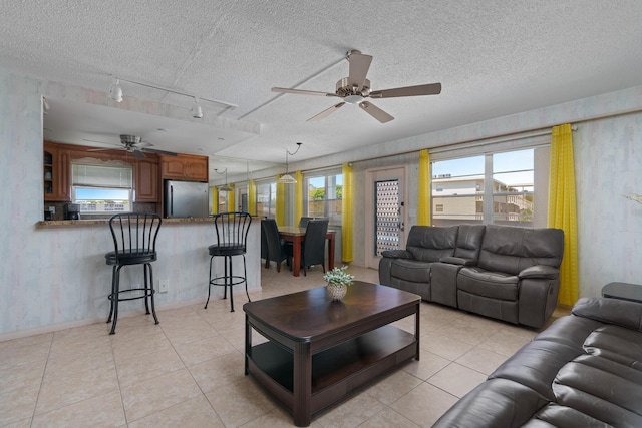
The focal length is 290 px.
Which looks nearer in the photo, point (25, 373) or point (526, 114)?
point (25, 373)

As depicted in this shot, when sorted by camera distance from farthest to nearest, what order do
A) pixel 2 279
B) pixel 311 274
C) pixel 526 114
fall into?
pixel 311 274
pixel 526 114
pixel 2 279

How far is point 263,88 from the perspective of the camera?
3.10 metres

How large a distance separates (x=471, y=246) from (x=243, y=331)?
10.2 ft

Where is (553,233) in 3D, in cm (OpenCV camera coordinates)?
(267, 22, 334)

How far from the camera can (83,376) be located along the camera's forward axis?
2084 mm

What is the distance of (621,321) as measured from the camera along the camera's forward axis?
1.92m

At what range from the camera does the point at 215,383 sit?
201 cm

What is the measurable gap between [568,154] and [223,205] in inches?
299

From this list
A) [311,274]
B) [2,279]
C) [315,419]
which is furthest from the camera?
[311,274]

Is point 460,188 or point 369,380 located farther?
point 460,188

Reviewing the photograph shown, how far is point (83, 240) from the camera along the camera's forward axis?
9.91 ft

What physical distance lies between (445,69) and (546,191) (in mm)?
2315

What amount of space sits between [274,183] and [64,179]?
4.57 metres

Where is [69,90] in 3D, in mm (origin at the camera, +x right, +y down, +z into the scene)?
(-2591, -1272, 2986)

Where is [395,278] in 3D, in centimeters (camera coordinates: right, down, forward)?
(106, 91, 409)

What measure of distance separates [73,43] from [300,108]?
220 cm

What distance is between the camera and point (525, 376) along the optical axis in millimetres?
1332

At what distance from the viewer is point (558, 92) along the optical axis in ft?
10.4

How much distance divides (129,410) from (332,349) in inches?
52.2

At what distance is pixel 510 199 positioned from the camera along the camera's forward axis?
4.11m

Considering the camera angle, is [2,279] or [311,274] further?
[311,274]

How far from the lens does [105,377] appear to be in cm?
207
